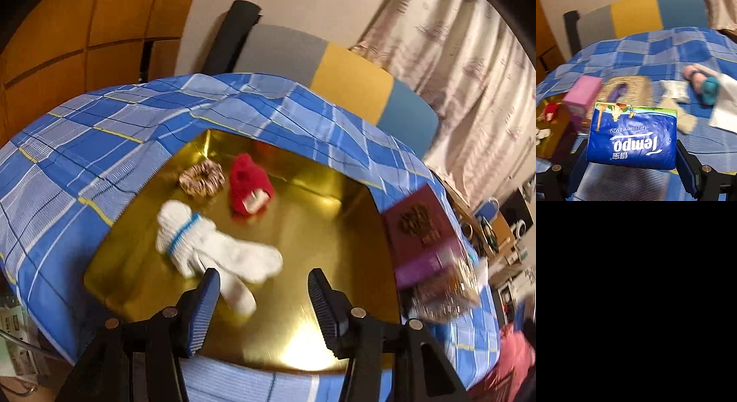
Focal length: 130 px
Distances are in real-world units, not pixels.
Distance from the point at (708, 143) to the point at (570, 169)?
~28.1 cm.

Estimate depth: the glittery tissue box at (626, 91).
~28.8 cm.

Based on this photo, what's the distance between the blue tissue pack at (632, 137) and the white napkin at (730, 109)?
~31.7 cm.

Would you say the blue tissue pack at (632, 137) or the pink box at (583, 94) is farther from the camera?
The pink box.

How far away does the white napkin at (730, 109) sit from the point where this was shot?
~28.9 cm.

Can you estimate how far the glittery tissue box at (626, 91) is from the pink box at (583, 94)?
~9.6 cm.

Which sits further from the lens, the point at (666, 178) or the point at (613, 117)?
The point at (666, 178).

